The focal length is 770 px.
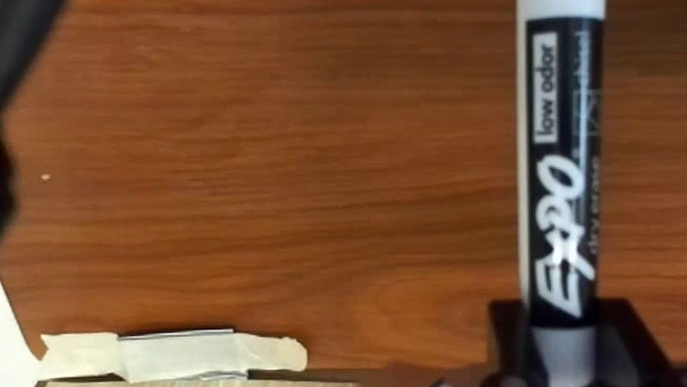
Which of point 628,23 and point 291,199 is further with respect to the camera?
point 291,199

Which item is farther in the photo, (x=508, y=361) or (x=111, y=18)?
(x=111, y=18)

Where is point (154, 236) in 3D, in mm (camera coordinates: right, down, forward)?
(-71, 17, 303)

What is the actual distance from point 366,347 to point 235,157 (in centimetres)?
9.8

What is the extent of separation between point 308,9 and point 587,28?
0.121 metres

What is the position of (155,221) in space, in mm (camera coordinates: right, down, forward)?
(-69, 11, 298)

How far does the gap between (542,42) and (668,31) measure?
11.2cm

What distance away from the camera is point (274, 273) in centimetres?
30.4

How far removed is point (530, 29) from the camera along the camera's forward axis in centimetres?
14.8

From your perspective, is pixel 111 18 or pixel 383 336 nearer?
pixel 111 18

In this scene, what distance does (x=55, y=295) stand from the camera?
0.324 meters

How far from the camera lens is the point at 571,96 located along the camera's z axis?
0.146 m

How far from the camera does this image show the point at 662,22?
23.4 centimetres

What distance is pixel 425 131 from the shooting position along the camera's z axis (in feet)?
0.867

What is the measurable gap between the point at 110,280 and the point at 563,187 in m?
0.218

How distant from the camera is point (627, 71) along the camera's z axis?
0.800ft

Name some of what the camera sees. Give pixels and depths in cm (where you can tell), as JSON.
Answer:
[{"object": "pen", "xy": [564, 162], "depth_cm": 14.8}, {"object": "black cable", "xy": [3, 1]}]

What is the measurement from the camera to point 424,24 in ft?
0.807
